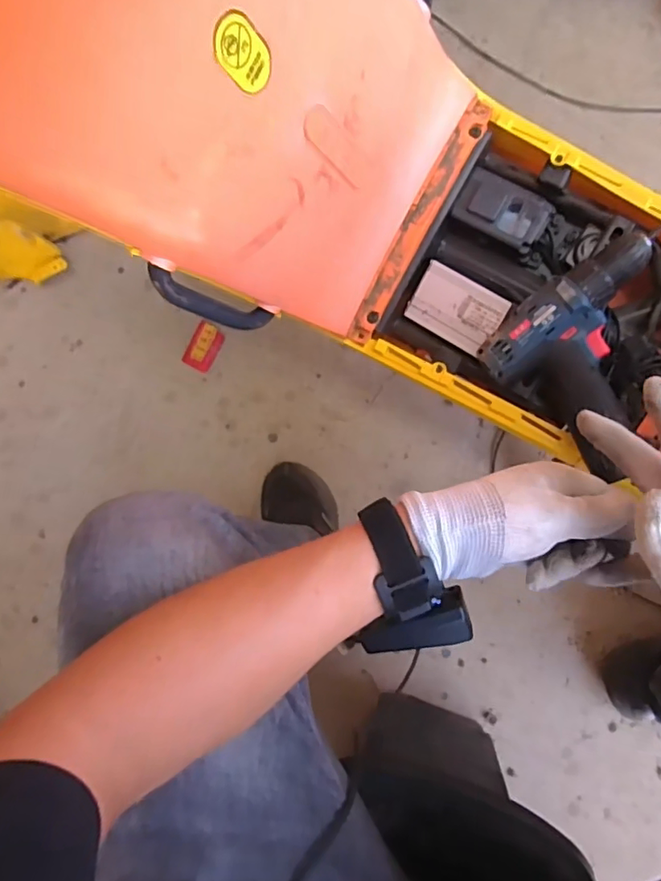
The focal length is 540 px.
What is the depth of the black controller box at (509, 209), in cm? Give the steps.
Endpoints: (463, 190), (544, 230)
Actual size ~ 9.6 cm
Apparent size = sqrt((544 - 463)**2 + (230 - 190)**2) = 90 px
Depth = focal length * actual size / apparent size = 540 * 9.6 / 90 = 57.6 cm
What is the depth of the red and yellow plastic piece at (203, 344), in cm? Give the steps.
Endpoints: (214, 325), (192, 368)
Actual size ~ 7.6 cm
Apparent size = sqrt((214 - 192)**2 + (368 - 325)**2) = 48 px
Depth = focal length * actual size / apparent size = 540 * 7.6 / 48 = 85.5 cm
